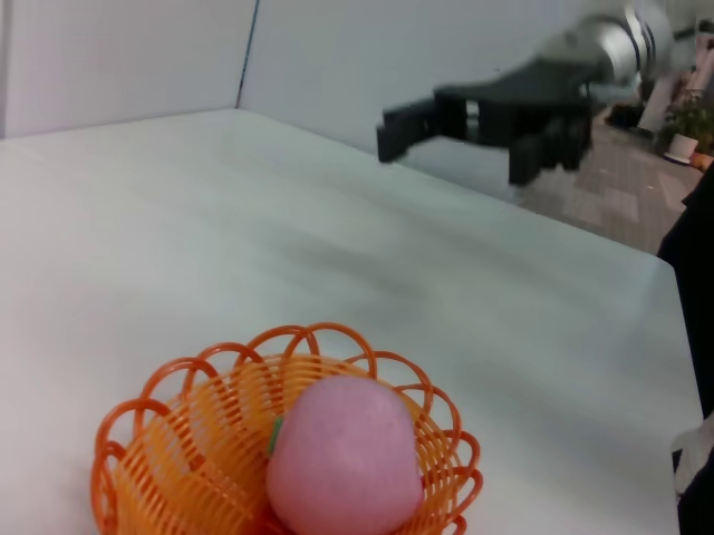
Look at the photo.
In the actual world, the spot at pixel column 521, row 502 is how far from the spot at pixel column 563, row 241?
16.9 cm
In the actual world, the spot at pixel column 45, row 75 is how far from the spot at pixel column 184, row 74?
7.6 cm
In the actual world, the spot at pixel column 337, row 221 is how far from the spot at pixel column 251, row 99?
13.2 cm
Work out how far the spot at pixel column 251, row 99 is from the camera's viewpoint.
33.4 cm
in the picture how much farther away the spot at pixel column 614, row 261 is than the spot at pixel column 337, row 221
3.9 cm
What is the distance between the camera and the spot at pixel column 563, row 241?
27.6 cm
